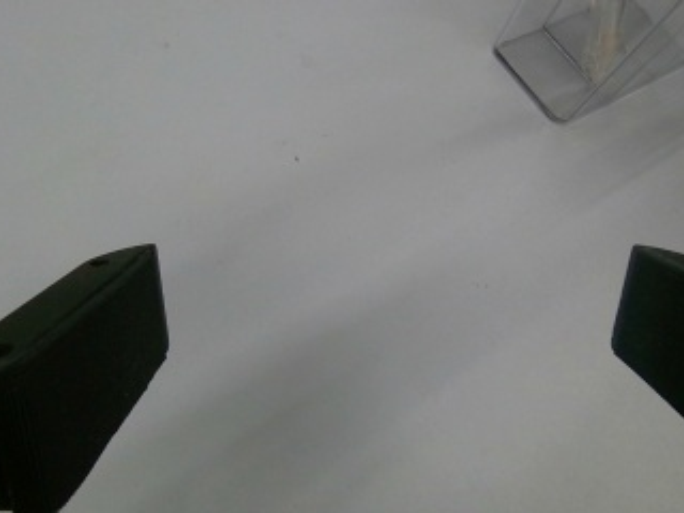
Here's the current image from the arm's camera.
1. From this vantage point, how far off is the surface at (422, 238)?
0.197 m
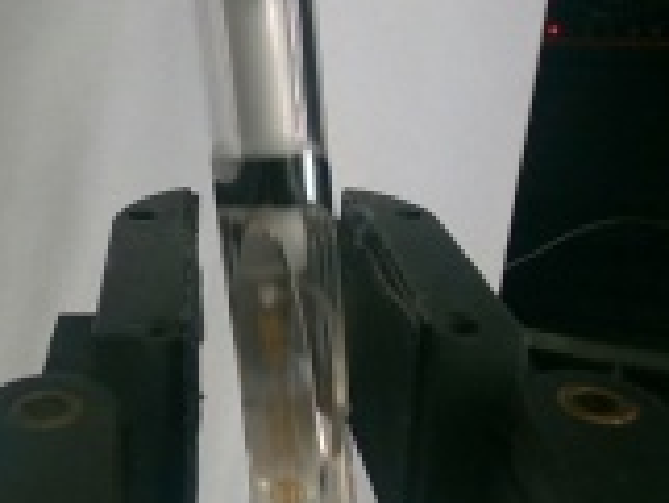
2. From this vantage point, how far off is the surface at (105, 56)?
0.159 m
